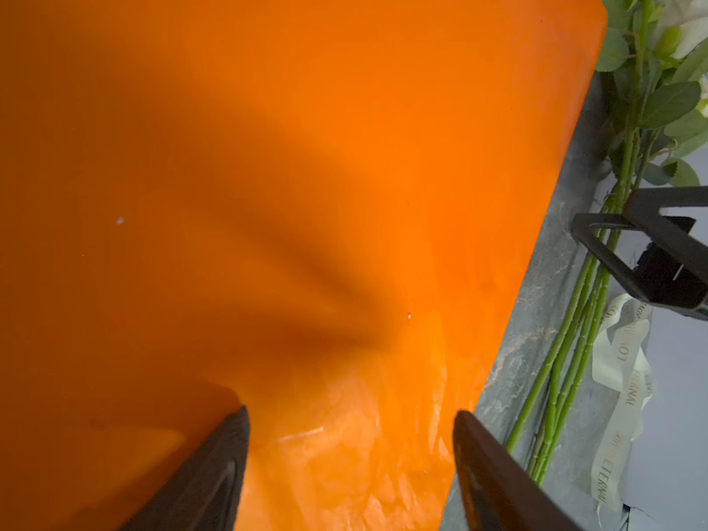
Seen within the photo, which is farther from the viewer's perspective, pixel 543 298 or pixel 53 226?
pixel 543 298

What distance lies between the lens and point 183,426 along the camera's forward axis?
0.285 feet

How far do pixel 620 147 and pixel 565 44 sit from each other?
0.480ft

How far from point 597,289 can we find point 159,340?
0.347 m

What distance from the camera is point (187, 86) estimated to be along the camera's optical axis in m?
0.078

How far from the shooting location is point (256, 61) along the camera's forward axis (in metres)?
0.087

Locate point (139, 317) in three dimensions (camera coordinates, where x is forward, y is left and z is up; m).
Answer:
(0.077, 0.058, -0.013)

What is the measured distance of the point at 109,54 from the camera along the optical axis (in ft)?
0.222

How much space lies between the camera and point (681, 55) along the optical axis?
26.3 cm

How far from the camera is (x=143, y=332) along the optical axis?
0.257 ft

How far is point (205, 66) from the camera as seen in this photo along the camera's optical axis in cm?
8.0

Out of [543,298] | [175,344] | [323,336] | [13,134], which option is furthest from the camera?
[543,298]

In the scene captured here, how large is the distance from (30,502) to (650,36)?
0.447m

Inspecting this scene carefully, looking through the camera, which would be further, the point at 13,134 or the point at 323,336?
the point at 323,336

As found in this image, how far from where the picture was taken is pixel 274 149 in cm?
9.4

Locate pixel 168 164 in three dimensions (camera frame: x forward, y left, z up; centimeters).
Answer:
(7.7, 5.0, 2.5)
